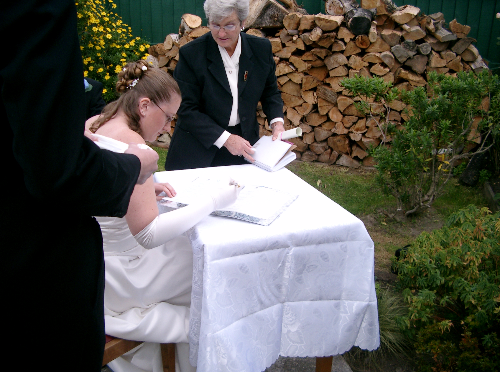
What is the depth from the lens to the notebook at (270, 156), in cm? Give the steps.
Edges: (250, 156), (295, 156)
Real size parallel to the image plane ≈ 21.1 cm
Apparent size = 295 - 250 = 45 px
Focal length ≈ 530 px
Depth = focal length · real size / apparent size = 530 · 21.1 / 45 = 248.5 cm
